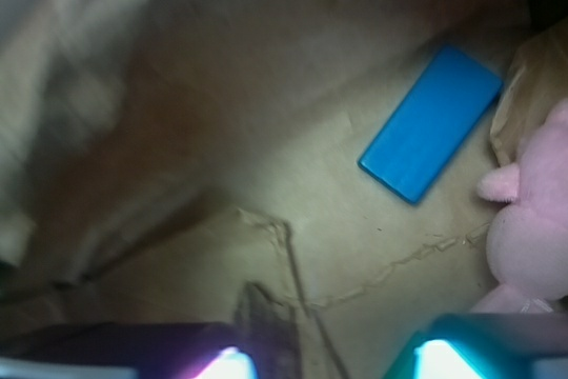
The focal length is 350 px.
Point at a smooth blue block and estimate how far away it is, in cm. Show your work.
Pixel: (449, 97)
Edge pixels: (386, 184), (475, 62)
Span in the image = √((475 - 386)² + (184 - 62)²) = 151 px
Actual span ≈ 6.0 cm
Depth = focal length · actual span / span in the image = 350 · 6.0 / 151 = 13.9 cm
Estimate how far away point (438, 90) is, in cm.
13.5
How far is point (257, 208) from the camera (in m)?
0.153
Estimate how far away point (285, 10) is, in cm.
11.0
